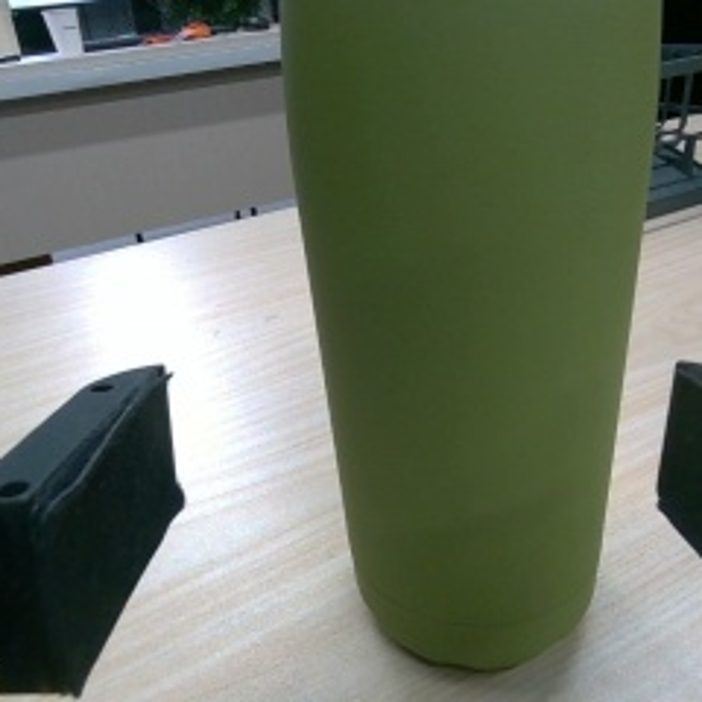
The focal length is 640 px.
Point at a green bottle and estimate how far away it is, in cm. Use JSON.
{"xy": [475, 103], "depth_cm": 9.9}
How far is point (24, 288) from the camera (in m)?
0.470
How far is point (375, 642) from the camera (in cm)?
18.3
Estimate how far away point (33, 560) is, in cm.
6.5
